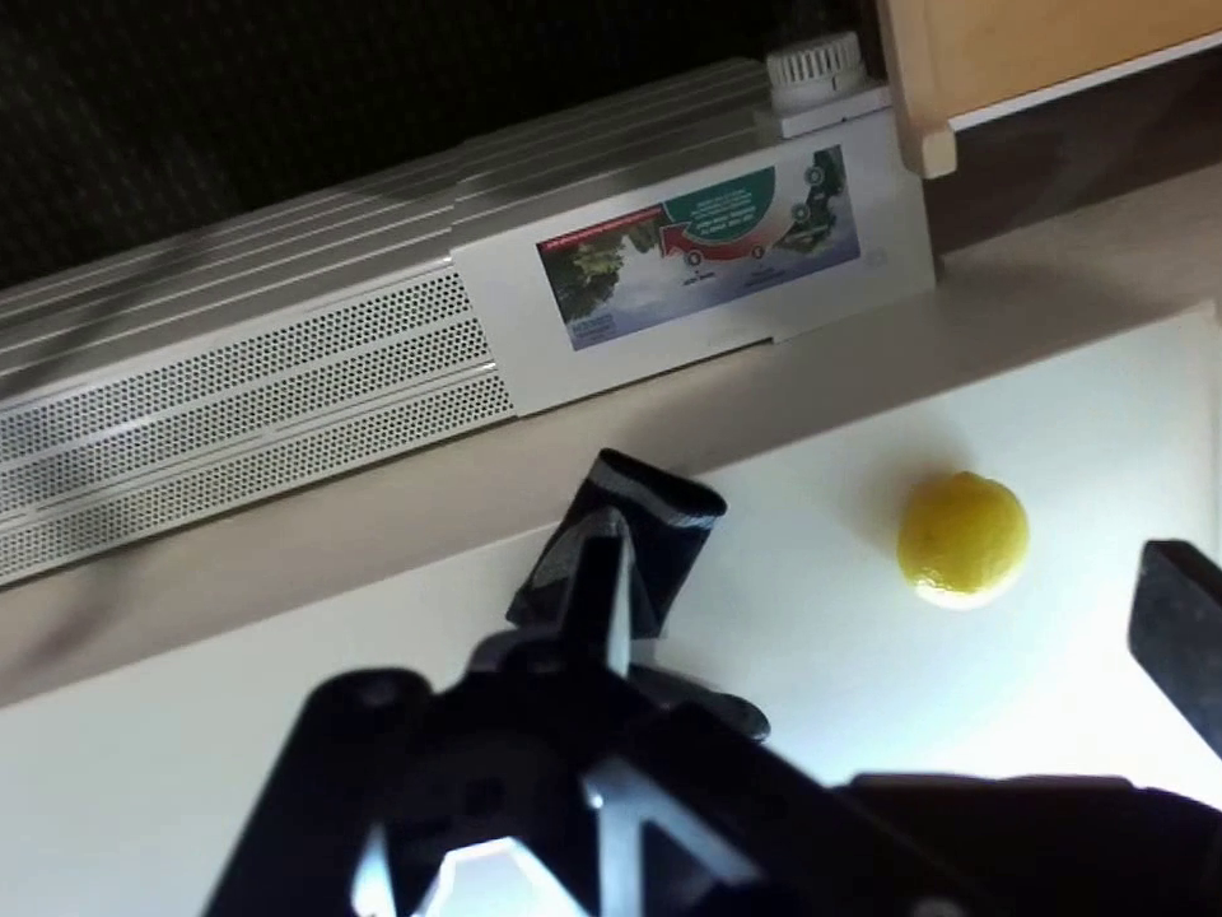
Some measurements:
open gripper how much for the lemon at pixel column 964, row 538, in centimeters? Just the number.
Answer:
6.7
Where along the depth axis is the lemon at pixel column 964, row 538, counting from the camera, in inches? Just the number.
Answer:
18.5
